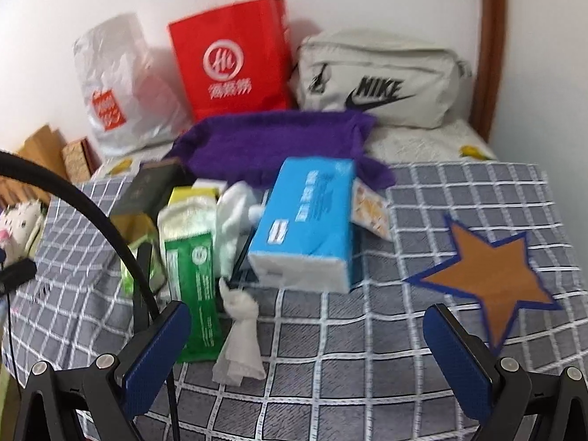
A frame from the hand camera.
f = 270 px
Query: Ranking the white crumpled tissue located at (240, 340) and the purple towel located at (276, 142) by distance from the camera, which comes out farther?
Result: For the white crumpled tissue located at (240, 340) versus the purple towel located at (276, 142), the deeper object is the purple towel.
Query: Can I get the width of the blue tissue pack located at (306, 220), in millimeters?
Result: The span of the blue tissue pack located at (306, 220) from edge to edge is 88 mm.
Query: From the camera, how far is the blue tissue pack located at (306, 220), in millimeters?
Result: From the viewpoint of this photo, the blue tissue pack located at (306, 220) is 251 mm away.
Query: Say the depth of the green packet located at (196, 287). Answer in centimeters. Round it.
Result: In this image, the depth of the green packet located at (196, 287) is roughly 24 cm.
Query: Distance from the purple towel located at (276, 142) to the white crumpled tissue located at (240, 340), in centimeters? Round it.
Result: The Euclidean distance from the white crumpled tissue located at (240, 340) to the purple towel located at (276, 142) measures 37 cm.
